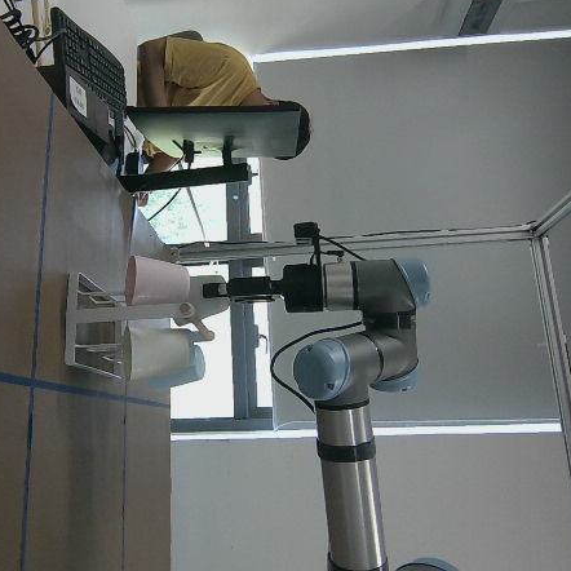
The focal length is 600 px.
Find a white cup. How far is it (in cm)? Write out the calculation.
Pixel: (154, 280)
Endpoints: (125, 280), (189, 280)
Apparent span = 189 - 125 = 64 px
Real span ≈ 9.1 cm
Depth = focal length × real span / apparent span = 600 × 9.1 / 64 = 85.3 cm
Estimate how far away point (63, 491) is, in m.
0.793
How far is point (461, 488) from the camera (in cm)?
229.1
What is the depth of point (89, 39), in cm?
128.9
